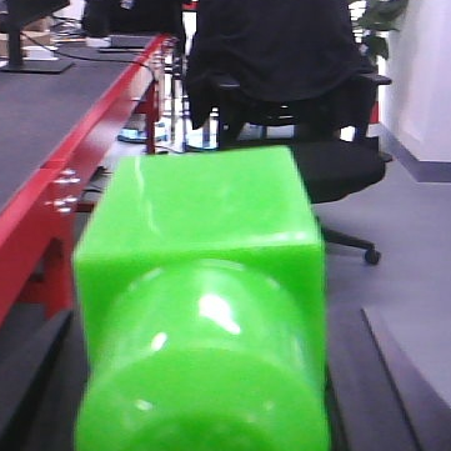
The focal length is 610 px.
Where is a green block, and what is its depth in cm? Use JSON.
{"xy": [200, 315], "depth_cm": 8.0}
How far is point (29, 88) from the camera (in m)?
1.52
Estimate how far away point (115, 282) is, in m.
0.09
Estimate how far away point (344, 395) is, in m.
0.09
